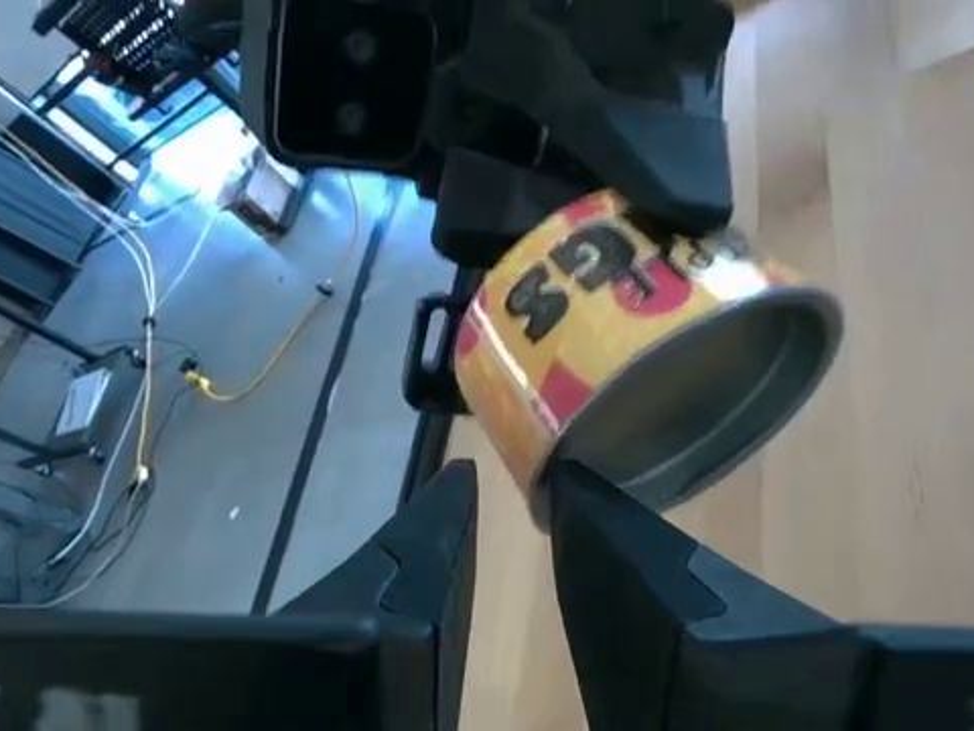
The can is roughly 2.3 in across.
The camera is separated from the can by 4.1 in.
